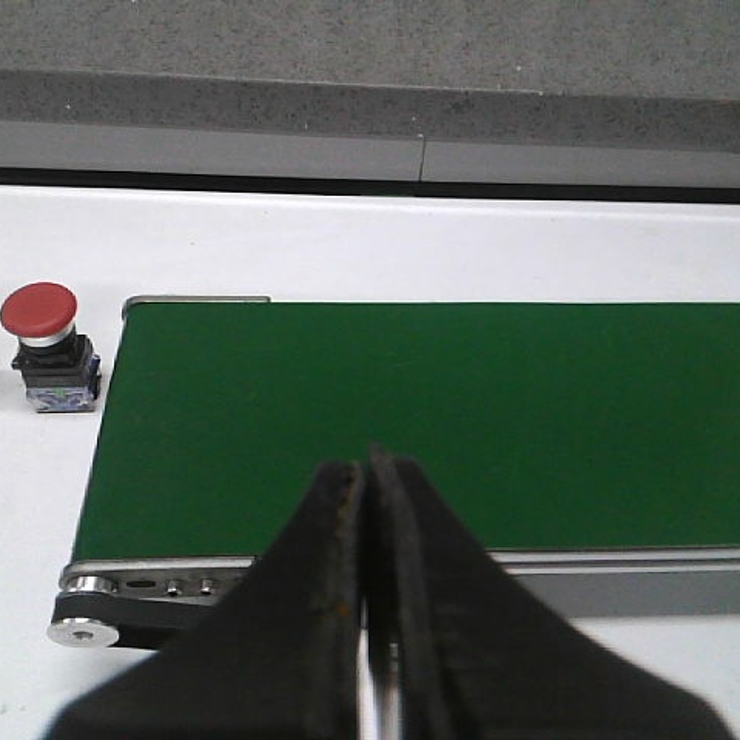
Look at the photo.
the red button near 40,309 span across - 3.7 cm
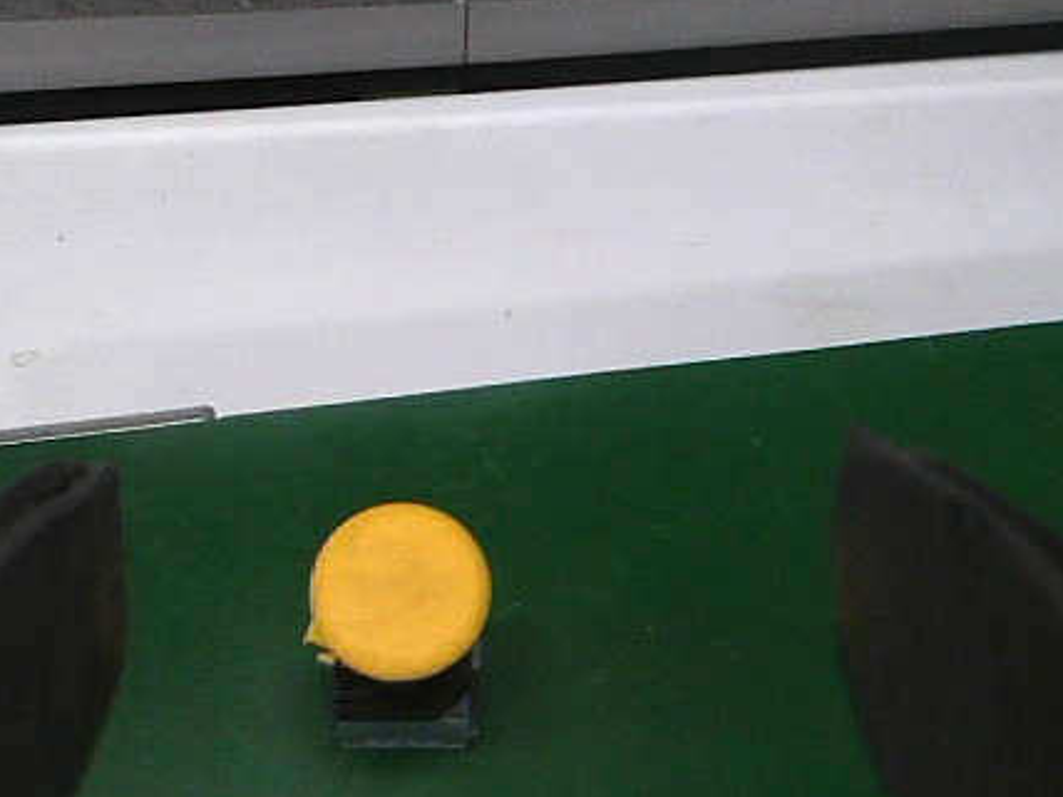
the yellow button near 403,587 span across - 3.8 cm
